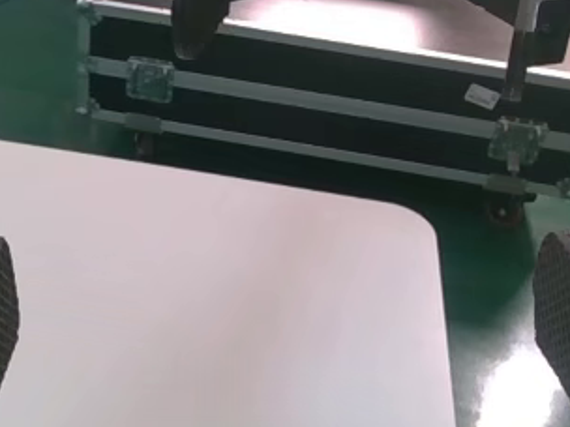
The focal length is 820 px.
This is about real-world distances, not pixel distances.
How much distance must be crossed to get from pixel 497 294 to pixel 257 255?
131.5cm

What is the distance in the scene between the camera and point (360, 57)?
186.7 centimetres

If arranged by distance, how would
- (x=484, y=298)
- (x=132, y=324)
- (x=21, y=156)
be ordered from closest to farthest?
(x=132, y=324)
(x=21, y=156)
(x=484, y=298)

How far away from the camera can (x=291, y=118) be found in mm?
1981

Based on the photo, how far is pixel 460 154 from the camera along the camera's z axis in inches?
78.96

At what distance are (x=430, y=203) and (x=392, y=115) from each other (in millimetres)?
374

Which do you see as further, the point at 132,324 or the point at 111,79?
the point at 111,79

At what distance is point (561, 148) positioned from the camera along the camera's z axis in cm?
196.5

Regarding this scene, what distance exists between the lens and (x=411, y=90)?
6.252 feet

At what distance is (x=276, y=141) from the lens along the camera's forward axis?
6.615ft

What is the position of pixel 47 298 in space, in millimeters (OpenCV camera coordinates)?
(-197, 71, 662)

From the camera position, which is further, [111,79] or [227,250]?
[111,79]

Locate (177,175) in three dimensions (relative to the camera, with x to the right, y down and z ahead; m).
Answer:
(-0.113, -0.040, 0.842)

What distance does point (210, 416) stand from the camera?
0.59m

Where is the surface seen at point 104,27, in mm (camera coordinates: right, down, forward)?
(-420, -431, 1858)

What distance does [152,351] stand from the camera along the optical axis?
0.63m

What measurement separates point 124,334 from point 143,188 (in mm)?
211

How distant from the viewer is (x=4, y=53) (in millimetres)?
2539

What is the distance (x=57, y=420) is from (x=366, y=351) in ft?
0.82

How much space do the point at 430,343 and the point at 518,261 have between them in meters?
1.45

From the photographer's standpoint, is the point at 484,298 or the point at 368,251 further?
the point at 484,298

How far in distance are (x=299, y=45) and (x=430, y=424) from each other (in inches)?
53.56

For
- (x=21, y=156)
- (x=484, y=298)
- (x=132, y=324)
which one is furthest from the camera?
(x=484, y=298)
